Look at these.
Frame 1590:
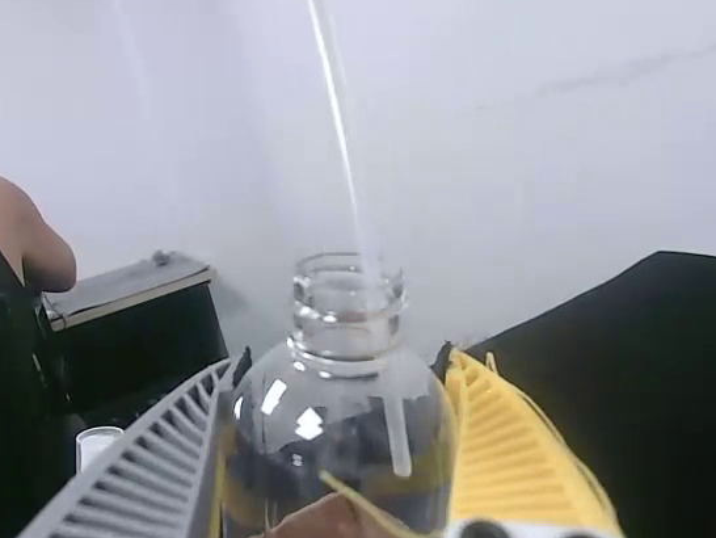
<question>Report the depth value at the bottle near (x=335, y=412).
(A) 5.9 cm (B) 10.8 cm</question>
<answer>B</answer>
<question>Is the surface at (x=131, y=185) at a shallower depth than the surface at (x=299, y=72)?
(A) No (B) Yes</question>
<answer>A</answer>
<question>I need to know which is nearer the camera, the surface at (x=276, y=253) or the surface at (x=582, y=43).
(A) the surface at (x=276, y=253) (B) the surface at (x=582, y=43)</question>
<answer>B</answer>
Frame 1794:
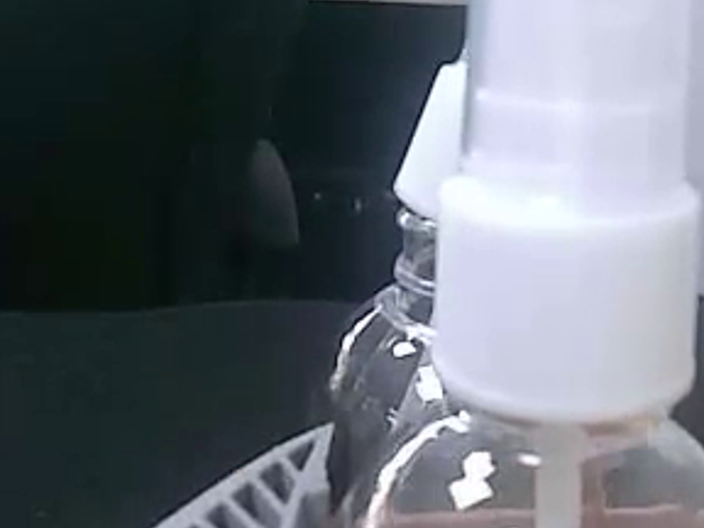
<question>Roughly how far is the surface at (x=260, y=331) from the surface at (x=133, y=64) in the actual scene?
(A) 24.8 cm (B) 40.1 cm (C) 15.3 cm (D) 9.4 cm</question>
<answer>A</answer>
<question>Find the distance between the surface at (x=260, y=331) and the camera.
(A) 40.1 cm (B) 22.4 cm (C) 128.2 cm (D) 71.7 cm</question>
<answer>A</answer>
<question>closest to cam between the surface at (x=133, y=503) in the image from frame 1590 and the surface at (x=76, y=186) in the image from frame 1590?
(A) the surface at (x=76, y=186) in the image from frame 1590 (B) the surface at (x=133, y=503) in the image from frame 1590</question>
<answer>B</answer>
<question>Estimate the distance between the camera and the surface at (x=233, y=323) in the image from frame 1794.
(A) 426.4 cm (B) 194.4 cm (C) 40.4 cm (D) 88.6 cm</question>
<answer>C</answer>
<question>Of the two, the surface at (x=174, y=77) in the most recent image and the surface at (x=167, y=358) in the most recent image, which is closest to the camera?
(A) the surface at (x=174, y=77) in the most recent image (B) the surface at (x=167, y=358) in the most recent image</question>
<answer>B</answer>
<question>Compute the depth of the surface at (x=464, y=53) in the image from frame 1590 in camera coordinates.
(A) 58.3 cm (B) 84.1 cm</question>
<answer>B</answer>
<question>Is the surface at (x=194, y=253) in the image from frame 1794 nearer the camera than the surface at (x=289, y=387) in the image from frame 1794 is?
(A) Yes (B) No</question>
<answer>B</answer>
